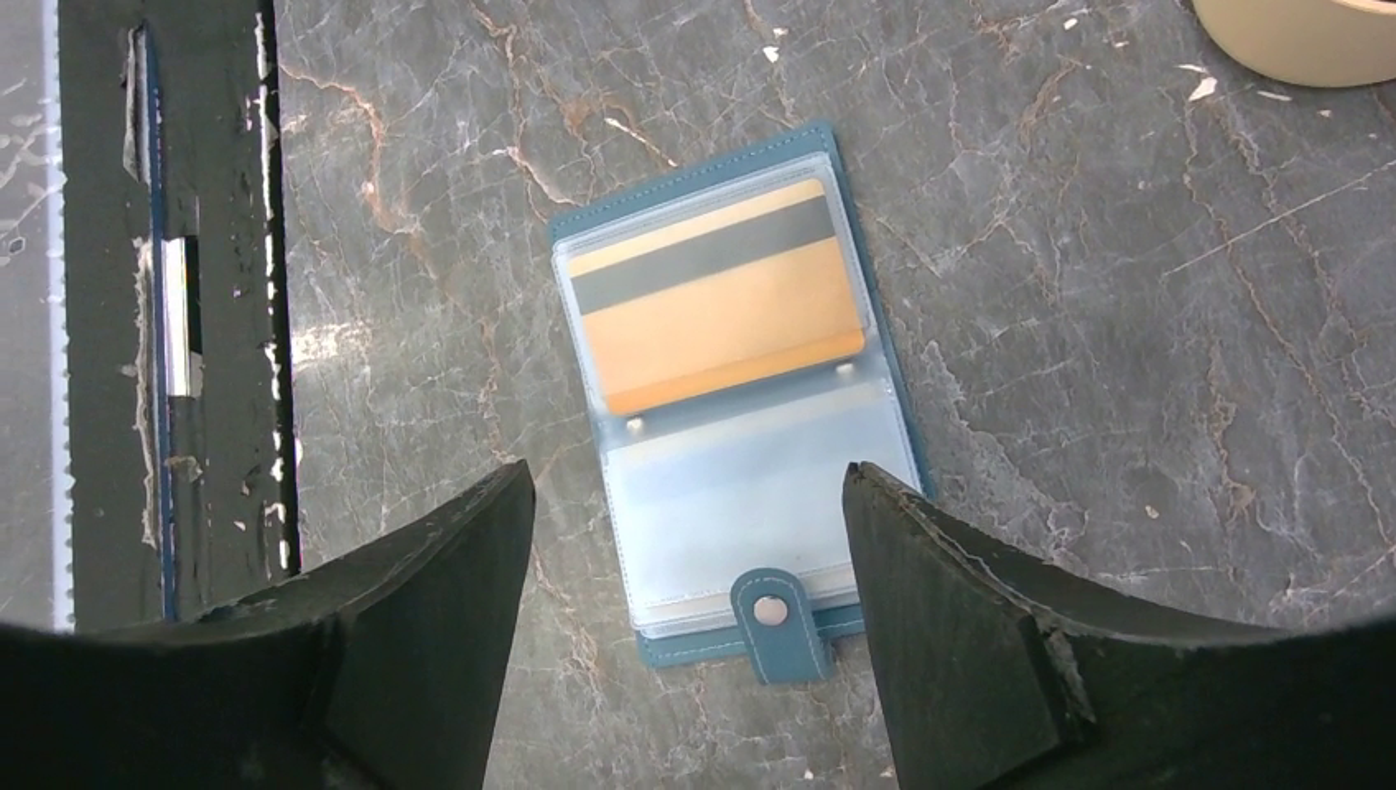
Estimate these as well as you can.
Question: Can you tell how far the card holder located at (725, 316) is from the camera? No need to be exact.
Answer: 22 centimetres.

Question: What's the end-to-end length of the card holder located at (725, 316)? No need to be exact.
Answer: 16 centimetres.

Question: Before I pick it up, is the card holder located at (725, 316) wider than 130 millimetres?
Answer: No.

